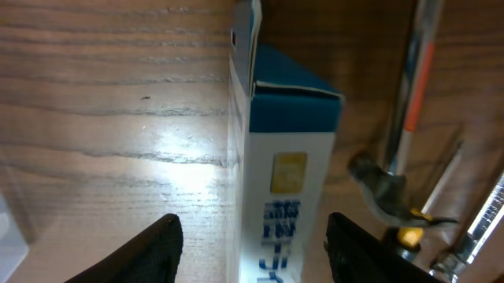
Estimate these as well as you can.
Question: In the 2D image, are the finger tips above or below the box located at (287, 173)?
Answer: below

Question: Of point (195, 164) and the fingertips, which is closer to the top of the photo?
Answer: point (195, 164)

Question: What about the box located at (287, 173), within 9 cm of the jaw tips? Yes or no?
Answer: yes

